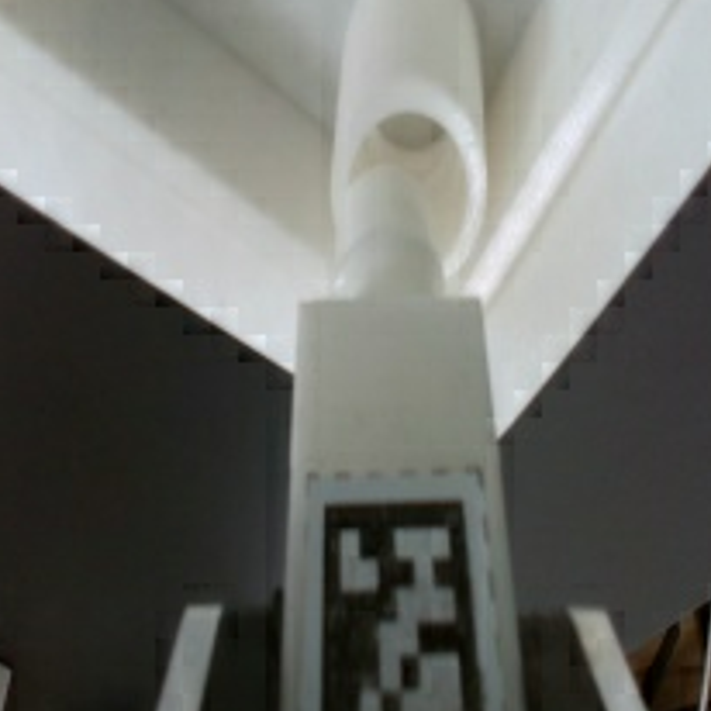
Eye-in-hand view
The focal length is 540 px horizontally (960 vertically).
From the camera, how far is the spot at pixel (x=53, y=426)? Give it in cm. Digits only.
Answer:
21.7
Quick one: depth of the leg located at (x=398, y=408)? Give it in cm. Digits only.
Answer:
7.6
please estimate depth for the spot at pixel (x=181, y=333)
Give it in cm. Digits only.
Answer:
18.5
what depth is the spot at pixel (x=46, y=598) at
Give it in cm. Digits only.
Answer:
29.1
